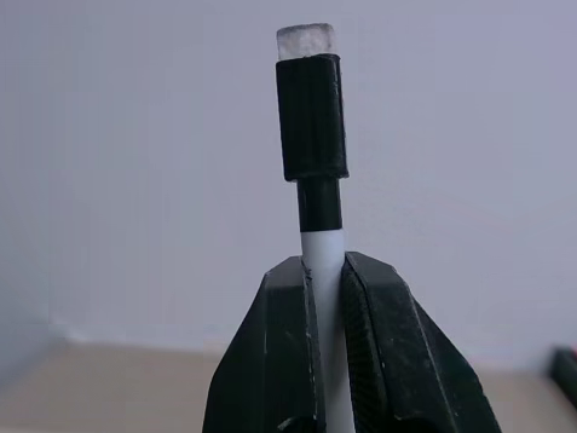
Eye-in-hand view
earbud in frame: False.
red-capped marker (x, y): Not in the image.
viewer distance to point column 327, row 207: 9.6cm.
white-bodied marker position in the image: column 324, row 301
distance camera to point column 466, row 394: 6.1cm.
